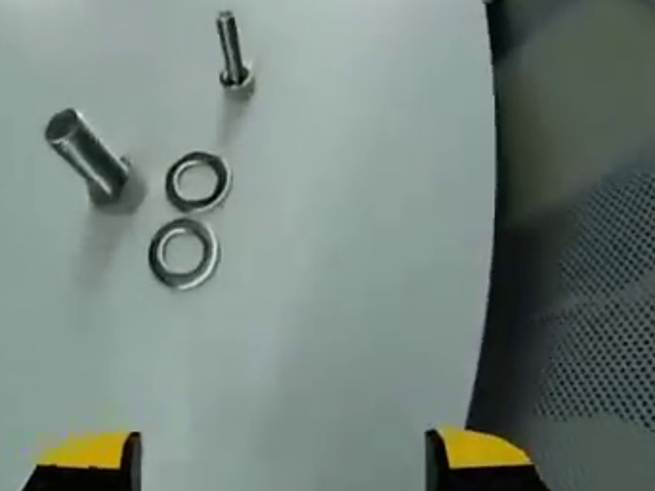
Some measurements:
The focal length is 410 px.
Query: How much distance separates the camera from pixel [165, 94]? Measure in inches. Round it.
Result: 9 inches
Query: I need the actual distance from pixel [190, 14] to pixel [388, 37], not the on-screen one. Measure in inches. Round it.
Result: 5 inches
Query: Which is closer: pixel [403, 184], pixel [388, 37]?
Result: pixel [403, 184]
